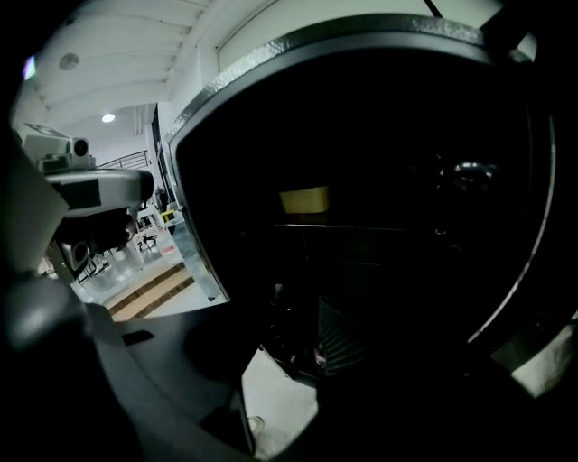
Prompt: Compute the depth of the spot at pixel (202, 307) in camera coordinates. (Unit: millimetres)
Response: 1118 millimetres

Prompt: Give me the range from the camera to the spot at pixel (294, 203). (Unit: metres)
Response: 0.258 metres

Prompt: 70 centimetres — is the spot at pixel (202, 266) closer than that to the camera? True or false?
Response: false

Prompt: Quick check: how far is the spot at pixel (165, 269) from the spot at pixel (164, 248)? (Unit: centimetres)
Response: 28.6 centimetres

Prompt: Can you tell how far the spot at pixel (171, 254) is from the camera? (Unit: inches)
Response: 58.2 inches

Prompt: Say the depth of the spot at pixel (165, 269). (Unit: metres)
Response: 1.419 metres

